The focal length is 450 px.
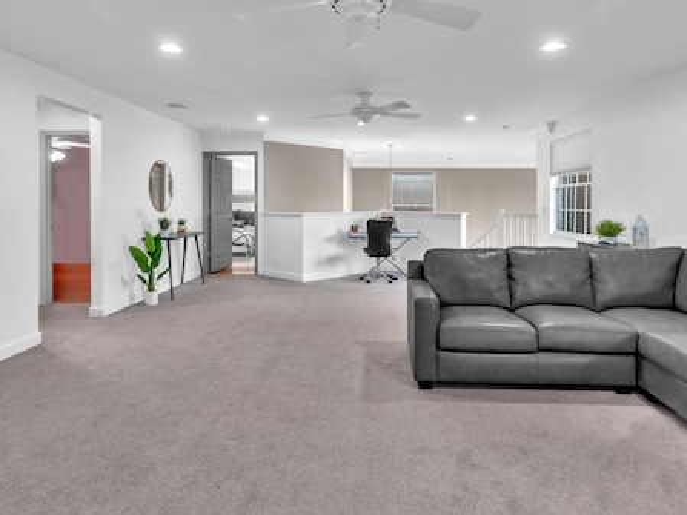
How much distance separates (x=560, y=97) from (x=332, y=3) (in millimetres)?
3690

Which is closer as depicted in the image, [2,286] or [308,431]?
[308,431]

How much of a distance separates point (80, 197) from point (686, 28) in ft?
21.7

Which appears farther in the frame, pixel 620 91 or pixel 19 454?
pixel 620 91

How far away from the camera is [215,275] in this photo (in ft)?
25.4

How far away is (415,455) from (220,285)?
17.0 ft

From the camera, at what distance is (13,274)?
12.4 feet

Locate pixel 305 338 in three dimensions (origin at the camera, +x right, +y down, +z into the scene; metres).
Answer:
(-0.34, 0.73, 4.14)

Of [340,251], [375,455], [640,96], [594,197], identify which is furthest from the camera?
[340,251]

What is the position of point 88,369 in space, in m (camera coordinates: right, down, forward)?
(-1.84, 0.80, 3.42)

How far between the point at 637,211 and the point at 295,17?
3.75 meters

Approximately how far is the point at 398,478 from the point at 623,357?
174 centimetres

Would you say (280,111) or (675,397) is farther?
(280,111)

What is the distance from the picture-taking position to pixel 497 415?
259 centimetres

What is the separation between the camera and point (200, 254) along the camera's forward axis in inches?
278

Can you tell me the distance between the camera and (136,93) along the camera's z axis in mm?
4870

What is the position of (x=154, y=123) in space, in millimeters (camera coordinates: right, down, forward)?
(-2496, -1789, 6014)

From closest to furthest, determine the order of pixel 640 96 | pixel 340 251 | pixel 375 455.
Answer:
pixel 375 455
pixel 640 96
pixel 340 251

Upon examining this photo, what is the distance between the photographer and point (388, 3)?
7.10ft

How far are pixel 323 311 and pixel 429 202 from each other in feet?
25.6

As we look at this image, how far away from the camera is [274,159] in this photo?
771 cm

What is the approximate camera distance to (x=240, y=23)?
298 cm

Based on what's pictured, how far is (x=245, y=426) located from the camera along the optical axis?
252cm
